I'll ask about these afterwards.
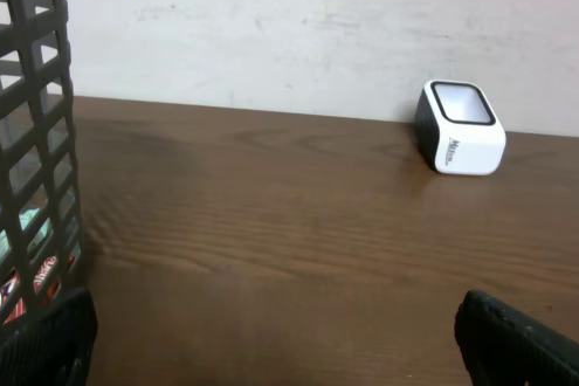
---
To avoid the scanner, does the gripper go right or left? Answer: left
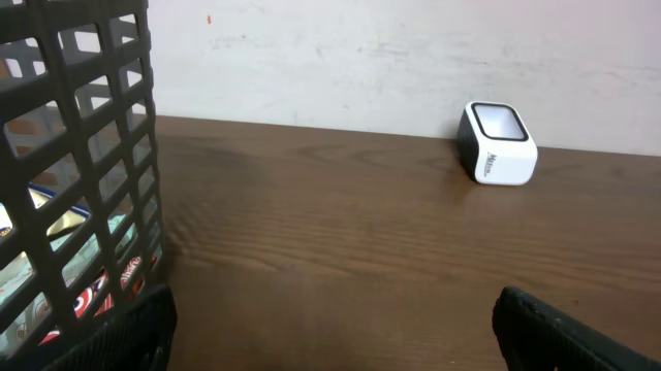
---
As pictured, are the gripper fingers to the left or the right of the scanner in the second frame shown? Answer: left
